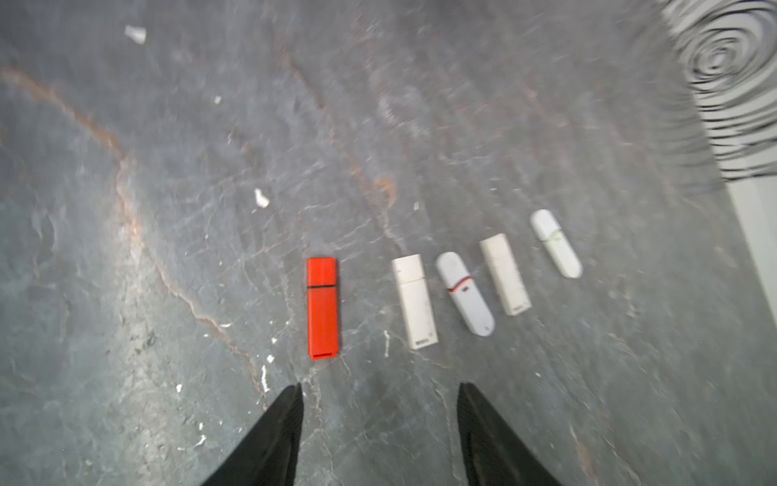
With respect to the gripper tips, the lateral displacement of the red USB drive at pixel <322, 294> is 4cm left.
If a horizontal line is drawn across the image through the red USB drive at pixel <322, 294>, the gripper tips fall below it.
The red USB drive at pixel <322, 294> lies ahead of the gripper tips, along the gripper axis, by 7cm.
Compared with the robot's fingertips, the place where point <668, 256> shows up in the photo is higher.
